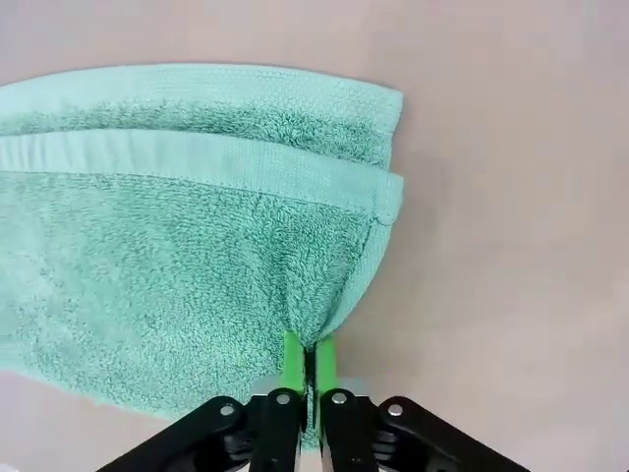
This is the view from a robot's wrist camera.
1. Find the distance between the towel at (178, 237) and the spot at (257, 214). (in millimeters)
35 mm
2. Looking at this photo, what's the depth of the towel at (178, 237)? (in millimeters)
134 mm
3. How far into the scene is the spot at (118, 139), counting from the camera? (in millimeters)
128 mm
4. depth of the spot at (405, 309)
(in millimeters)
162 mm
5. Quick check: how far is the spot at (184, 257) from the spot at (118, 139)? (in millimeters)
57 mm
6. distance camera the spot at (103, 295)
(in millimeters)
144 mm
